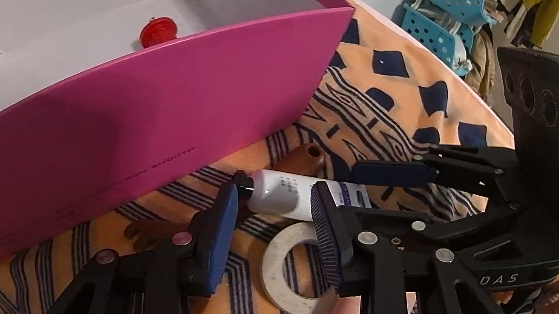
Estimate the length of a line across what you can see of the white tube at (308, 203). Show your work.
Real span: about 2.6 cm
Edge pixels: (306, 221), (313, 177)
Span in the image = sqrt((313 - 306)^2 + (221 - 177)^2) = 45 px
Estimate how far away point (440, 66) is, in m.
0.319
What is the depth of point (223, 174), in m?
0.169
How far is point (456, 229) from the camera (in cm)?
9.3
